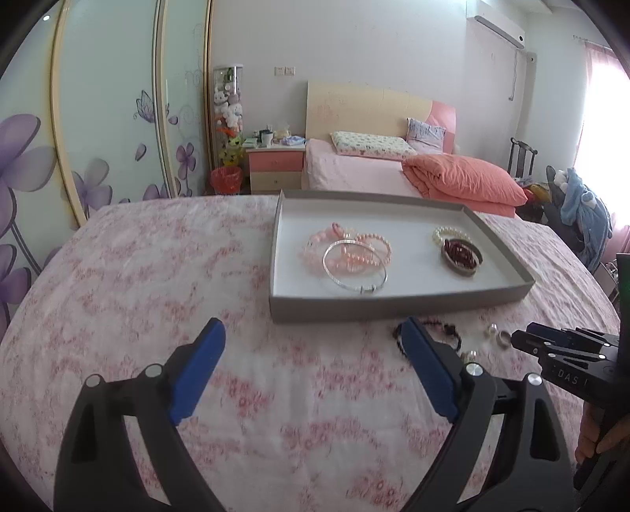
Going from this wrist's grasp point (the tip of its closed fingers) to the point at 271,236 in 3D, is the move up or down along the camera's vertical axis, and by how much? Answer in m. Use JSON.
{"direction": "up", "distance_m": 0.060}

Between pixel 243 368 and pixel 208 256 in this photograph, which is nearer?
pixel 243 368

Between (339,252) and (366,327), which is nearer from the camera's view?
(366,327)

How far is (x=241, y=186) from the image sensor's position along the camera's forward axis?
6.414 ft

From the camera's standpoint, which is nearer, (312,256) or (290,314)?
(290,314)

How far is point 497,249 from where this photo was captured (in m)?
0.287

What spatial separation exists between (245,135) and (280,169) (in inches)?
21.11

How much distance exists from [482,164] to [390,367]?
145.7 cm

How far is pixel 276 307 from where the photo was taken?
0.619 ft

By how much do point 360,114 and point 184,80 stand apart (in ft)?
4.804

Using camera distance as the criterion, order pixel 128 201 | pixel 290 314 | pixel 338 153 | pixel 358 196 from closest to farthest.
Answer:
pixel 290 314 → pixel 358 196 → pixel 128 201 → pixel 338 153

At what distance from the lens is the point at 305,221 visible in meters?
0.333

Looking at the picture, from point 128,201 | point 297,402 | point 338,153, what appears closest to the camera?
point 297,402

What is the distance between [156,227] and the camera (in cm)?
31.2

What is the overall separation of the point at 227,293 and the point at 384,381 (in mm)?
165

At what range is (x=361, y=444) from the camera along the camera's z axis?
12.5cm

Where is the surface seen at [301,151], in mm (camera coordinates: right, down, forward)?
(-95, -813, 1740)

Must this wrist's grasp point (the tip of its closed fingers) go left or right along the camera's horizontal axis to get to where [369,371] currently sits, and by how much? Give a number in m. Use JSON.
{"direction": "right", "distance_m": 0.044}

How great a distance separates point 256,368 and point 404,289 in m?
0.167

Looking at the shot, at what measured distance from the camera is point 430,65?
1537mm

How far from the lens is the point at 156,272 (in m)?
0.239

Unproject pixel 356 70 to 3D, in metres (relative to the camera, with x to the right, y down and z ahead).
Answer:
(0.367, -1.616, 1.617)

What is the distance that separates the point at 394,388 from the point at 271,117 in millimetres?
2185

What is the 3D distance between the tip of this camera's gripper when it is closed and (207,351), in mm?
61

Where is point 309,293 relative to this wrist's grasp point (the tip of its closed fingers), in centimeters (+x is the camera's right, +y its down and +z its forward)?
(-0.4, 0.0, 10.1)

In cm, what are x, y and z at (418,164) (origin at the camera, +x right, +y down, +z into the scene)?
(62.2, -55.3, 127.6)

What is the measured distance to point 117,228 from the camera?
0.307 m
